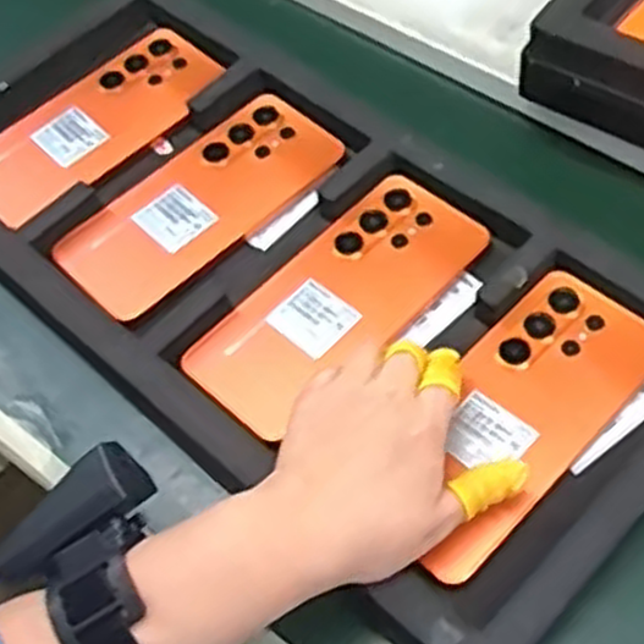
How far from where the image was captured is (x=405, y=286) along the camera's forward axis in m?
0.509

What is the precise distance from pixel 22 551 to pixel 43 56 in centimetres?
35.7

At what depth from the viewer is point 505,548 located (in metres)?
0.420

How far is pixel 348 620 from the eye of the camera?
456mm

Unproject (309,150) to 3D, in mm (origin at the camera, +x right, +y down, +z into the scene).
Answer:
(-7, -102, 575)

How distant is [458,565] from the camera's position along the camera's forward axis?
0.414 meters

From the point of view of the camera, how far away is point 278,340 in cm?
49.9

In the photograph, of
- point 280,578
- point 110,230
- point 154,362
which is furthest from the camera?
point 110,230

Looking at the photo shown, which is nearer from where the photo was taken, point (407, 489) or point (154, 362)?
point (407, 489)

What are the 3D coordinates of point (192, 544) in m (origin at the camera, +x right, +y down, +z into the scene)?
(-0.053, 0.091, 0.383)

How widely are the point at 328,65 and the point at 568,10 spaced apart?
0.165 m

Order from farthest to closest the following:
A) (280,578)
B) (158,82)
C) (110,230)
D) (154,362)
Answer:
(158,82)
(110,230)
(154,362)
(280,578)

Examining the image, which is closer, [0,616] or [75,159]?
[0,616]

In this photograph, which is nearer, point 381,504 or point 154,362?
point 381,504

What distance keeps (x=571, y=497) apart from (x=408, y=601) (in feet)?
0.312

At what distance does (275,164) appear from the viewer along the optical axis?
1.887ft

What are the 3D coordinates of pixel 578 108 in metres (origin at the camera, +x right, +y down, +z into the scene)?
(0.146, -0.121, 0.538)

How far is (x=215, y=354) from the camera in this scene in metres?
0.497

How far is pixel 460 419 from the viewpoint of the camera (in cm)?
45.3

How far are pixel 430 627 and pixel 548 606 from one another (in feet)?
0.166

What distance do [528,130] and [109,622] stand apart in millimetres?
382

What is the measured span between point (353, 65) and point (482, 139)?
0.355ft

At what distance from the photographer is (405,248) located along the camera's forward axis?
52.2 centimetres
